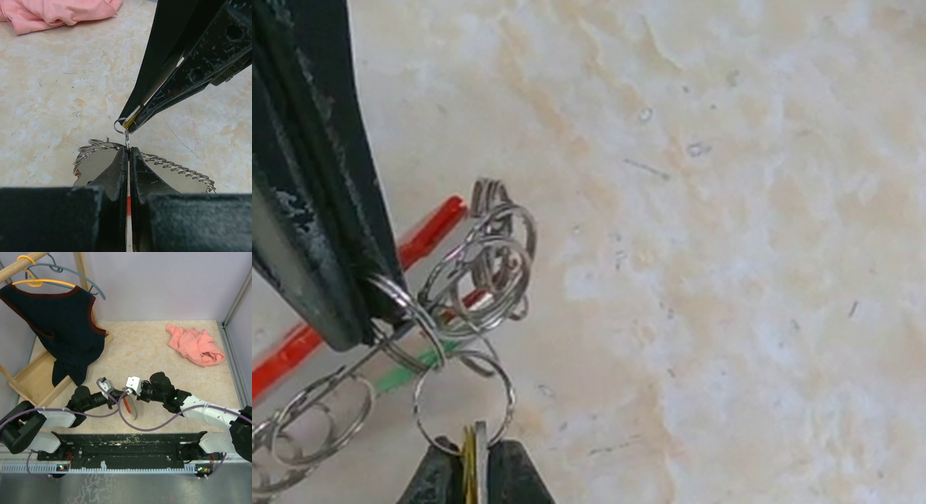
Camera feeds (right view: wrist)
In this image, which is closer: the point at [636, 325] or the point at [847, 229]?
The point at [636, 325], I think.

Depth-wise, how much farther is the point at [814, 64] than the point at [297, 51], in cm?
25.6 centimetres, approximately.

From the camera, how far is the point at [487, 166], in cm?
Somewhere near 28.0 centimetres.

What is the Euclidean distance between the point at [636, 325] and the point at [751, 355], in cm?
Somewhere around 4.9 centimetres.

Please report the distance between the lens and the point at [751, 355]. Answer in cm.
Around 30.6 centimetres.

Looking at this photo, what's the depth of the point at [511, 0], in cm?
It's about 30.3 centimetres away.

